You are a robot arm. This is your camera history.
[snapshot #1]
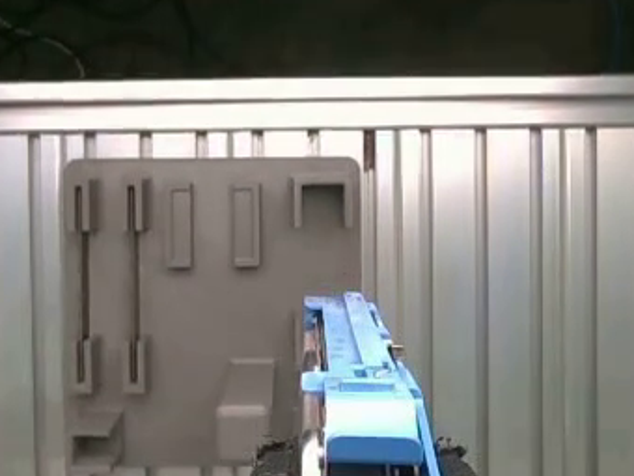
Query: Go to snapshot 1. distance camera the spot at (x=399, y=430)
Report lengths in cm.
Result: ~13.9 cm
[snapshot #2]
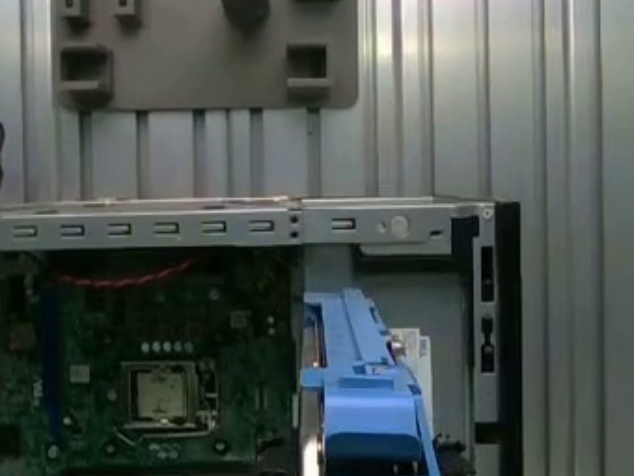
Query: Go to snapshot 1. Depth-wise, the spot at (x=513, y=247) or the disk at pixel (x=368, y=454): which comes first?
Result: the disk at pixel (x=368, y=454)
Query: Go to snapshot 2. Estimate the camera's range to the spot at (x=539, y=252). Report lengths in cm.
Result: ~52.4 cm
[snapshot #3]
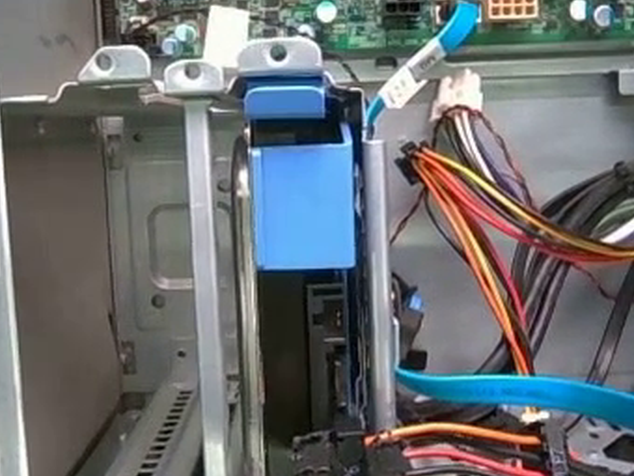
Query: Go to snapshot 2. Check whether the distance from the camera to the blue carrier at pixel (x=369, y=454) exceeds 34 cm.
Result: no
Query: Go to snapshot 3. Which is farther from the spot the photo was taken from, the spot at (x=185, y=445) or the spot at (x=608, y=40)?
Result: the spot at (x=608, y=40)
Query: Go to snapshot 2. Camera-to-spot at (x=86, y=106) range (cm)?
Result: ~50.1 cm
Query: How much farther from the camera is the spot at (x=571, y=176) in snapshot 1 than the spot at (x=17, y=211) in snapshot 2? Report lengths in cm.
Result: 17.3 cm
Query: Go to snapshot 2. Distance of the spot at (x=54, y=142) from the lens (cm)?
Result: ~50.8 cm
